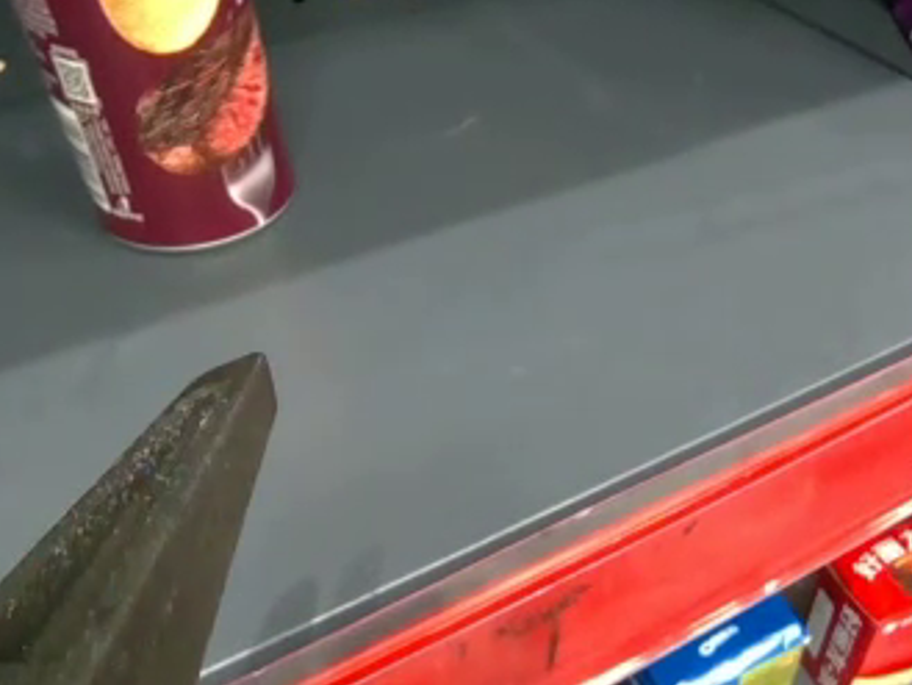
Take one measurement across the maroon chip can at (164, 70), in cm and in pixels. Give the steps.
Actual size ≈ 5.8 cm
Edge pixels: (52, 102), (261, 44)
Size in pixels = √((261 − 52)² + (102 − 44)²) = 217 px
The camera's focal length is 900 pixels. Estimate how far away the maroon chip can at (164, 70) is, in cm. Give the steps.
Depth = focal length × actual size / size in pixels = 900 × 5.8 / 217 = 24.1 cm
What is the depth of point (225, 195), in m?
0.264
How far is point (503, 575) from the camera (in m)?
0.207
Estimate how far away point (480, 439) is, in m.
0.233
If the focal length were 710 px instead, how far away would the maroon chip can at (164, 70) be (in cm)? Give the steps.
Depth = focal length × actual size / size in pixels = 710 × 5.8 / 217 = 19.0 cm
